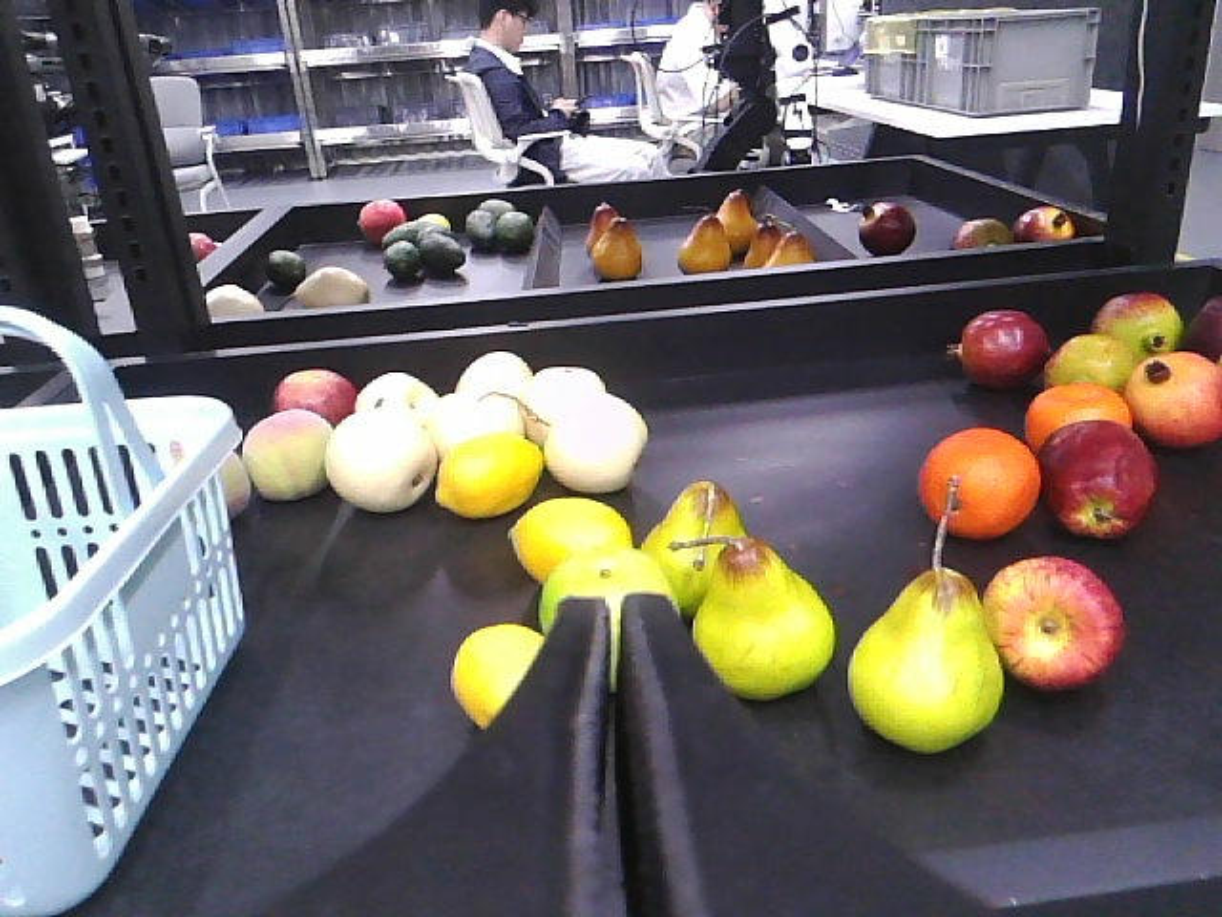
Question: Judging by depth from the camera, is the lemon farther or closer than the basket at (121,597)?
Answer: farther

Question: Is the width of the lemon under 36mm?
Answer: no

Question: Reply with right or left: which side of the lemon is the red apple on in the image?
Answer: right

